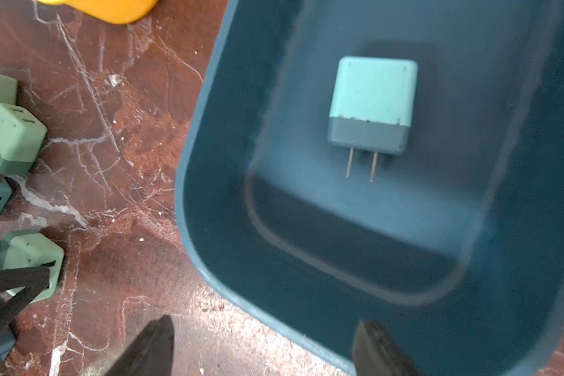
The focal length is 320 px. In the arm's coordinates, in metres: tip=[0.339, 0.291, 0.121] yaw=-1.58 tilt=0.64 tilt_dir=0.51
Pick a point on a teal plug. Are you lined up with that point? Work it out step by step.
Teal plug: at (371, 113)
Where the gripper would land if it went straight down: (324, 255)
Offset right in the picture ~ 0.029 m
Offset up in the picture ~ 0.075 m
Picture right, in the arm's axes = (cos(yaw), sin(yaw)) = (cos(-1.58), sin(-1.58)) = (-0.009, -1.000)
Picture up, in the arm's axes = (-sin(yaw), cos(yaw)) = (1.000, -0.009)
Move = offset right * picture right + offset up * picture up = 0.029 * (-0.009, -1.000) + 0.075 * (1.000, -0.009) = (0.075, -0.030) m
New position = tip + move = (0.339, 0.291) + (0.075, -0.030) = (0.414, 0.261) m
Length of the move = sqrt(0.075**2 + (-0.030)**2) = 0.081 m
Lined up (within 0.02 m)? 0.081 >= 0.02, so no
